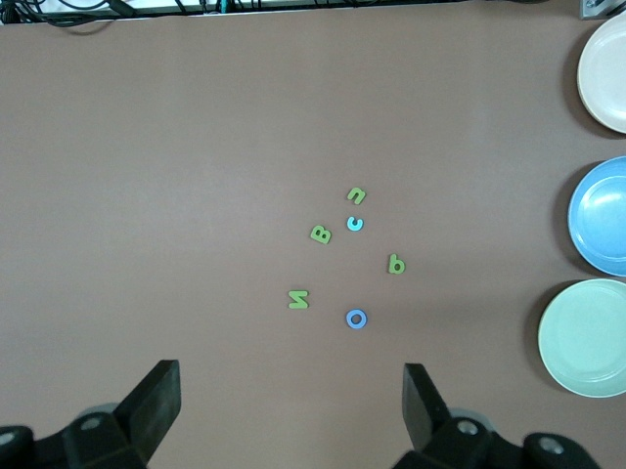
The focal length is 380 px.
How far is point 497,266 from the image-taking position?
645 mm

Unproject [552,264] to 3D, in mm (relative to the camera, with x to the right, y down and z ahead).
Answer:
(403, 44, 643)

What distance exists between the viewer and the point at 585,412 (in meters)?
0.648

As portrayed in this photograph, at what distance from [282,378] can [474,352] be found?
0.336m

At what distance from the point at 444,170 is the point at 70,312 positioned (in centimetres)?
69.4

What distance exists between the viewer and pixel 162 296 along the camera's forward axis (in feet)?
2.154

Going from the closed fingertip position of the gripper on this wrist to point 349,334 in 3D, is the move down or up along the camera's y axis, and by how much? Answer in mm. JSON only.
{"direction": "down", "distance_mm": 103}

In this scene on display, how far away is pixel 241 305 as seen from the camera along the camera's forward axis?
0.655 m

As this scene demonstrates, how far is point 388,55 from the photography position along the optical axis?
2.096 ft

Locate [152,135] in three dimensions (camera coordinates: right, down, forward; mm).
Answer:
(-283, -178, 650)

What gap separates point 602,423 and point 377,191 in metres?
0.557

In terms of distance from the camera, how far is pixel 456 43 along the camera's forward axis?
0.636 meters

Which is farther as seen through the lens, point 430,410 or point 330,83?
point 330,83

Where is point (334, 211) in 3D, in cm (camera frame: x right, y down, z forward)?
(3.1, -4.6, 64.8)

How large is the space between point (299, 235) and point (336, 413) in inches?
12.44

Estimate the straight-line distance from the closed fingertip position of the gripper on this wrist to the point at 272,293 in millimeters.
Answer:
494

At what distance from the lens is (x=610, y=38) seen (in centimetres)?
62.4

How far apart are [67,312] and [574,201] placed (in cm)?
88.5

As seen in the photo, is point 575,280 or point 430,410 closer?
point 430,410

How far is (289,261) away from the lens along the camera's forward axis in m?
0.651

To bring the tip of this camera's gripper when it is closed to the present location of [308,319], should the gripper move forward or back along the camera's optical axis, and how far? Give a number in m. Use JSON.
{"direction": "forward", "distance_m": 0.489}

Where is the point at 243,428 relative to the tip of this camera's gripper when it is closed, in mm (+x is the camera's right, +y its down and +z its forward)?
(-117, 270, 496)

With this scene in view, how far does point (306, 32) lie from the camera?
64.0 cm

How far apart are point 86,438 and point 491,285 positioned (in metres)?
0.654

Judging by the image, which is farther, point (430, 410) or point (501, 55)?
point (501, 55)
